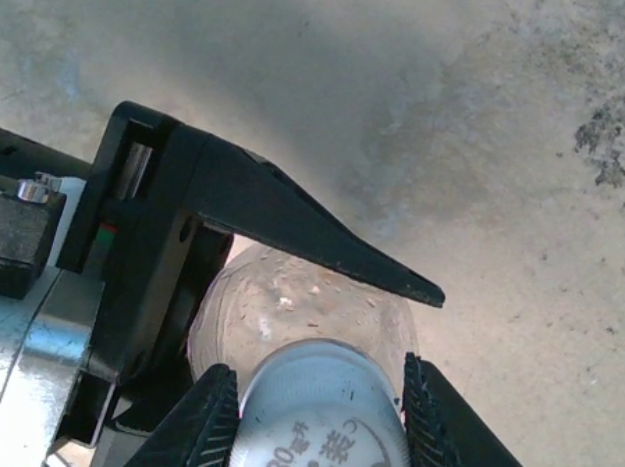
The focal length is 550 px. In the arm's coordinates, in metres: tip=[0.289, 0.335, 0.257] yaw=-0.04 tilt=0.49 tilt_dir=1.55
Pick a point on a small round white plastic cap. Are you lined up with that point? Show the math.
Small round white plastic cap: pixel (319, 466)
Where the gripper would land: (321, 390)
Error right in the image: about -0.001 m
Error up in the image: about -0.008 m
Image right, in the arm's axes = (cos(yaw), sin(yaw)) = (cos(-0.04), sin(-0.04)) = (0.999, -0.040)
Image up, in the arm's axes = (-sin(yaw), cos(yaw)) = (0.040, 0.999)
Move = error right * image right + error up * image up = -0.001 * (0.999, -0.040) + (-0.008) * (0.040, 0.999) = (-0.001, -0.008) m
Target = tip + move = (0.289, 0.335) + (-0.001, -0.008) = (0.288, 0.327) m
Distance to move = sqrt((-0.001)^2 + (-0.008)^2) = 0.008 m
Lined up (within 0.02 m)? 0.008 < 0.02, so yes
